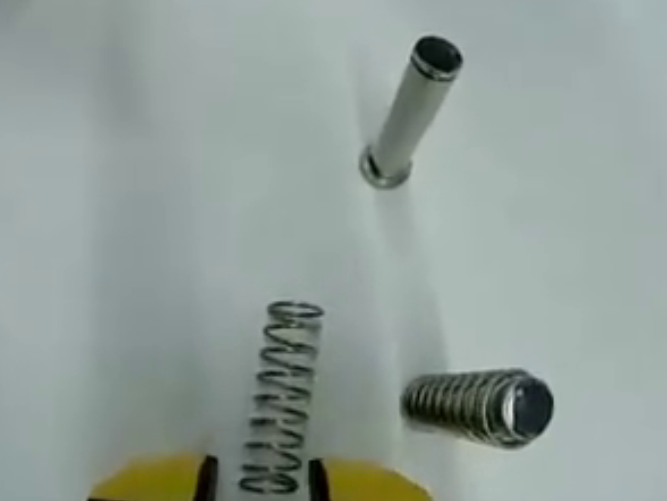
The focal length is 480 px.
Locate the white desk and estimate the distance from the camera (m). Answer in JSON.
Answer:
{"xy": [78, 221], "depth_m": 0.135}

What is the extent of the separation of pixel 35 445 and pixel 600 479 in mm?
184

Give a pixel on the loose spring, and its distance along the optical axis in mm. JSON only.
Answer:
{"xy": [284, 400], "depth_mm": 129}

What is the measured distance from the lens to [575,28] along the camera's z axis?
0.642 feet

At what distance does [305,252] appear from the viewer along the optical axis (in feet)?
0.47

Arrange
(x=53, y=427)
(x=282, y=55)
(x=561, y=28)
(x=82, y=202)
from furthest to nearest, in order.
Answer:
(x=561, y=28) > (x=282, y=55) > (x=82, y=202) > (x=53, y=427)

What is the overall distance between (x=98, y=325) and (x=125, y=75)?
90 mm

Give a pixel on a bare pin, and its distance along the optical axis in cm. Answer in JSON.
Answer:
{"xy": [409, 112], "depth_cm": 11.6}

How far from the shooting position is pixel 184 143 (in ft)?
0.49

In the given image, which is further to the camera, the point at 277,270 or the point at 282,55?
the point at 282,55

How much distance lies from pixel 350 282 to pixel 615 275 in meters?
0.10

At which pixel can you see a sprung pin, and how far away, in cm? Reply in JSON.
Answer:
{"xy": [477, 404], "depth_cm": 9.1}

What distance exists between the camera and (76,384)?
4.77 inches

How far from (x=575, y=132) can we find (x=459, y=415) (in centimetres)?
13.2

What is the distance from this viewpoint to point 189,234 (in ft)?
0.46

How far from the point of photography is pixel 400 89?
0.11 m

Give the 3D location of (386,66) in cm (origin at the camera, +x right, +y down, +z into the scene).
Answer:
(2.1, -6.7, 16.9)

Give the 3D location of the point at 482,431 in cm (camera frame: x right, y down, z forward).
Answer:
(3.1, 3.6, 8.9)

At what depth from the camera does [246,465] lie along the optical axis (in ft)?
0.40

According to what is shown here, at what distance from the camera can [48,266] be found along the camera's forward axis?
0.426ft

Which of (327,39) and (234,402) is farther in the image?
(327,39)
